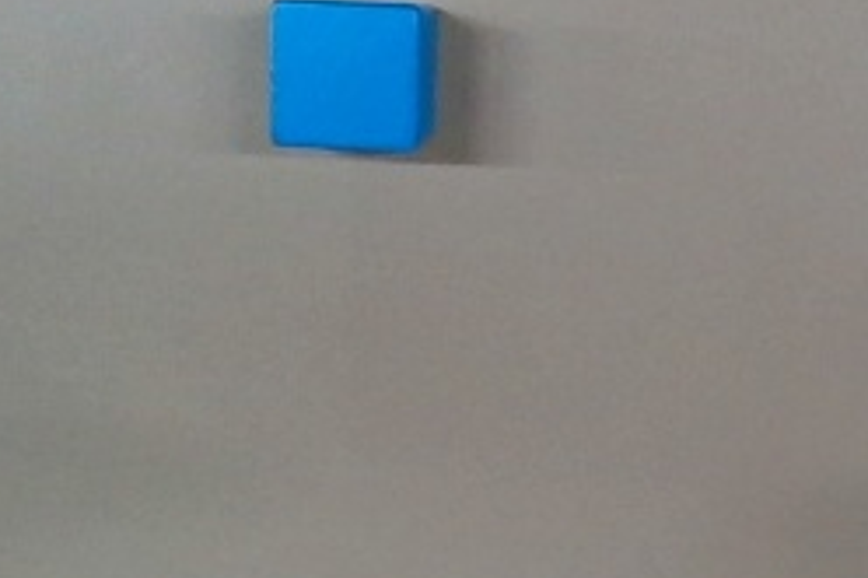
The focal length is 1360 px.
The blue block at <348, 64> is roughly 0.05 meters across.
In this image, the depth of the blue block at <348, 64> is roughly 0.44 meters.
